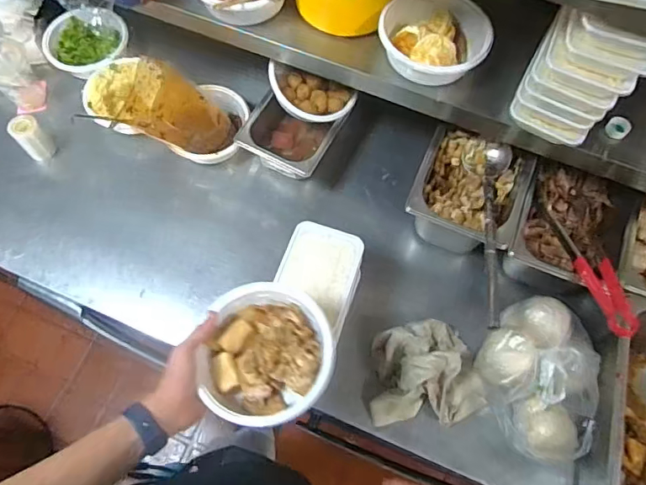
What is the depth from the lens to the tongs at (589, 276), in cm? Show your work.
Edge pixels: (540, 191), (630, 338)
Actual span across the view: about 27.5 cm
Span in pixels = sqrt((630 - 540)^2 + (338 - 191)^2) = 172 px
Focal length: about 490 px
Depth = focal length * actual span / span in pixels = 490 * 27.5 / 172 = 78.3 cm
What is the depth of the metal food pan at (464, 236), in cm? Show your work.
Edge pixels: (448, 130), (414, 230)
Actual span across the view: about 19.1 cm
Span in pixels = sqrt((448 - 414)^2 + (230 - 130)^2) = 106 px
Depth = focal length * actual span / span in pixels = 490 * 19.1 / 106 = 88.3 cm
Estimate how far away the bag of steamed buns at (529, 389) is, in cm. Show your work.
Edge pixels: (537, 295), (537, 460)
Actual span across the view: about 26.0 cm
Span in pixels = 460 - 295 = 165 px
Depth = focal length * actual span / span in pixels = 490 * 26.0 / 165 = 77.2 cm
